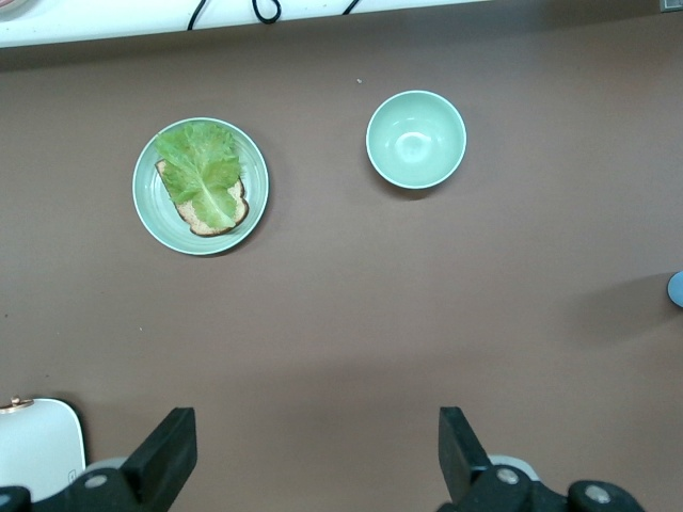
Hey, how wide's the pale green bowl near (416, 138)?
13.5 centimetres
